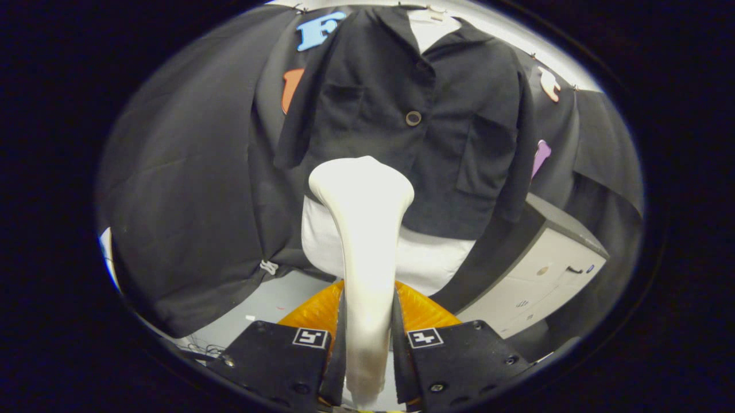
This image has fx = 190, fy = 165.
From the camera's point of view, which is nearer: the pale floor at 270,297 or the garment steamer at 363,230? the garment steamer
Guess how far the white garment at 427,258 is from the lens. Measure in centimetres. about 31.4 cm
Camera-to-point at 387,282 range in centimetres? about 11.4 cm
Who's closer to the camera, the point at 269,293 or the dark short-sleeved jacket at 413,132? the dark short-sleeved jacket at 413,132
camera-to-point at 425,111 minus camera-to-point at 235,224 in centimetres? about -61.8 cm
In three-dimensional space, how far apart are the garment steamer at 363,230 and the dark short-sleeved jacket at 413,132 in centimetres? about 20.4 cm
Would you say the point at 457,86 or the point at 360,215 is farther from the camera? the point at 457,86
